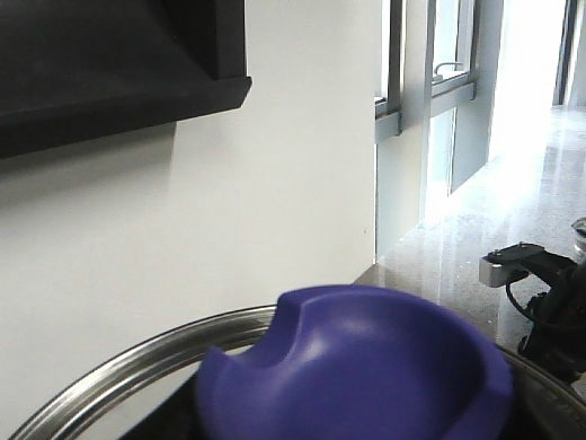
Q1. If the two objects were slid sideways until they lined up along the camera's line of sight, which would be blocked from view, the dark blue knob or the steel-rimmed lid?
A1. The steel-rimmed lid

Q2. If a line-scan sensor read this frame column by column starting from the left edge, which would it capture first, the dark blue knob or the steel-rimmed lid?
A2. The steel-rimmed lid

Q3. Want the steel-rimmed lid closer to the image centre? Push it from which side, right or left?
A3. Left

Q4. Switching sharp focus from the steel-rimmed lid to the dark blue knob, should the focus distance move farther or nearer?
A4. Nearer

